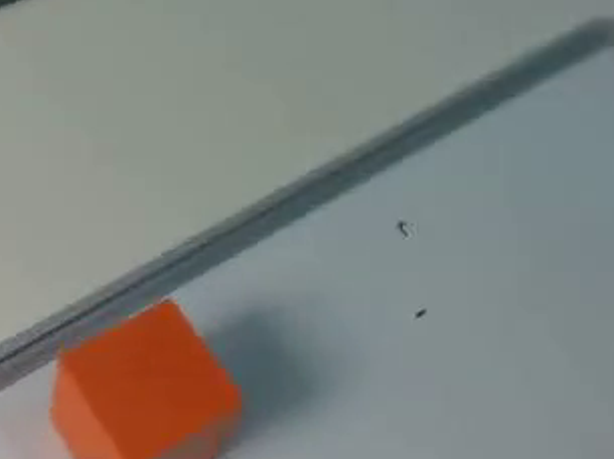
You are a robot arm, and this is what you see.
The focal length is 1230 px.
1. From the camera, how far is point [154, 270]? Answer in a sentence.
The camera sees point [154, 270] at a depth of 0.520 m.
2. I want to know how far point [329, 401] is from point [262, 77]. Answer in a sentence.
In the real scene, point [329, 401] and point [262, 77] are separated by 0.178 m, point to point.
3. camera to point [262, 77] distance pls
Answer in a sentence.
The depth at point [262, 77] is 0.603 m.
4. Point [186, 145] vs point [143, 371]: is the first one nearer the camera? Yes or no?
No
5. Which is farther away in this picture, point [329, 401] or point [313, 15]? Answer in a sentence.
As for point [329, 401] and point [313, 15], the farther away is point [313, 15].
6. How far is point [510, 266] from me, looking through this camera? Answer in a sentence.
Seen from the camera, point [510, 266] lies at a depth of 0.565 m.
